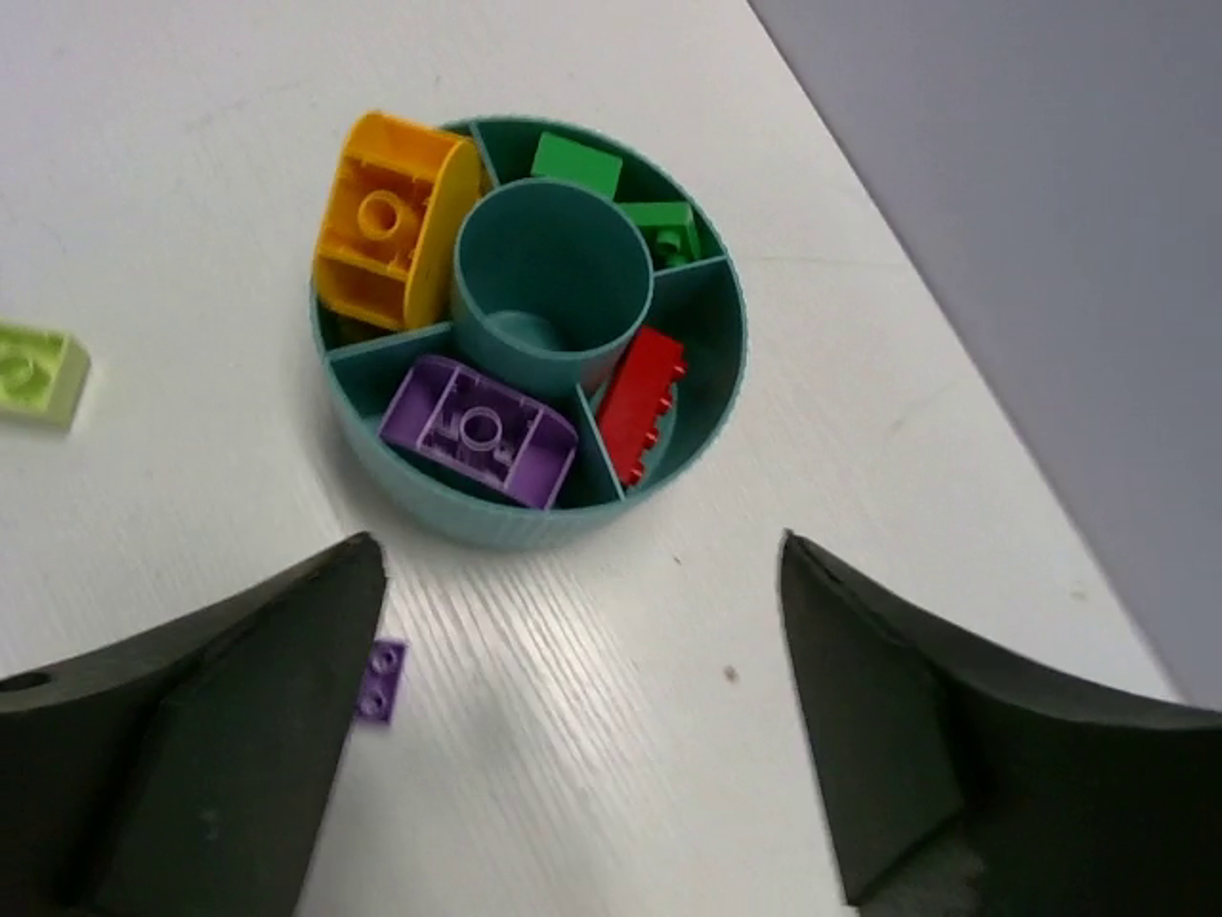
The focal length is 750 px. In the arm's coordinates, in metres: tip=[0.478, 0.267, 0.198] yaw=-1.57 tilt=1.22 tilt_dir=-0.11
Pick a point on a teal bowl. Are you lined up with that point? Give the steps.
Teal bowl: pixel (501, 518)
Where the gripper would land if it went straight down: (475, 637)
Offset right in the image ≈ -0.003 m
Offset up in the image ≈ 0.029 m
Image right, in the arm's axes = (cos(yaw), sin(yaw)) = (cos(-1.57), sin(-1.57)) = (0.001, -1.000)
Image up, in the arm's axes = (-sin(yaw), cos(yaw)) = (1.000, 0.001)
Move = offset right × image right + offset up × image up = -0.003 × (0.001, -1.000) + 0.029 × (1.000, 0.001) = (0.029, 0.003) m
Goal = tip + move = (0.478, 0.267) + (0.029, 0.003) = (0.507, 0.270) m
Length of the move = √(0.029² + 0.003²) = 0.029 m
Lined up (within 0.02 m)? 0.029 ≥ 0.02, so no
